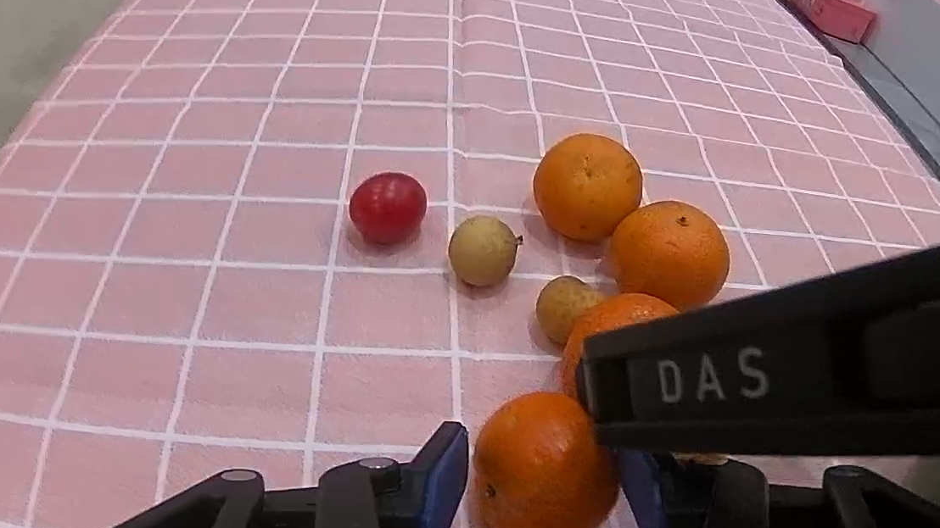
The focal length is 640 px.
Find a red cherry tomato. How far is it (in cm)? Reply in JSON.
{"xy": [388, 205], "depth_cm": 23.7}
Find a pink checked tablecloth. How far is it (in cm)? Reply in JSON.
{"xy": [456, 0], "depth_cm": 42.2}
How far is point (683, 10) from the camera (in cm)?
49.8
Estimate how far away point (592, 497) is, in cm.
14.9
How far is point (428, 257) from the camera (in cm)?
24.9
